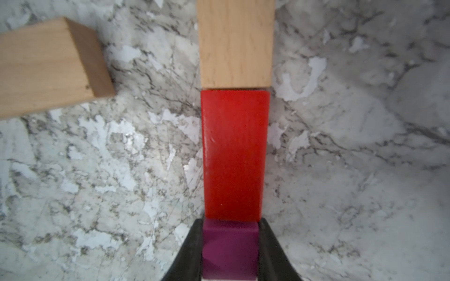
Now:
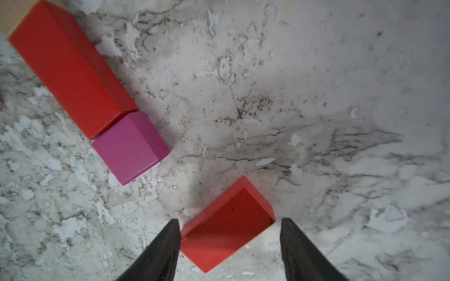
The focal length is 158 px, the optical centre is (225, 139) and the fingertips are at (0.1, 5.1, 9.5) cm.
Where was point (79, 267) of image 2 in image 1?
[77, 274]
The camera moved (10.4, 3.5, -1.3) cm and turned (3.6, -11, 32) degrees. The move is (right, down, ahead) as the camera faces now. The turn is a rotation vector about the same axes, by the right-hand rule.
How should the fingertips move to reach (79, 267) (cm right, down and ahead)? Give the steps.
In image 1: (77, 274)
Lens distortion: small
Without the rotation = (77, 274) rotated by (-3.6, 11, -32) degrees = (204, 326)
Parallax in x = 204 − 79 = 125 px
Pixels from centre = 204 − 225 = -21 px
Depth = (focal length × move right − pixels from centre × move ahead) ÷ parallax = (158 × 10.4 − (-21) × (-1.3)) ÷ 125 = (1643.2 − 27.3) ÷ 125 = 1615.9 ÷ 125 = 12.9 cm
Right of the camera ≈ -12.0 cm
Down from the camera ≈ 9.8 cm
From the fingertips = (right, down, depth) − fingertips = (-12.0, 9.8, 12.9) − (0.1, 5.1, 9.5) = (-12.1, 4.7, 3.4) cm
Between the fingers? no
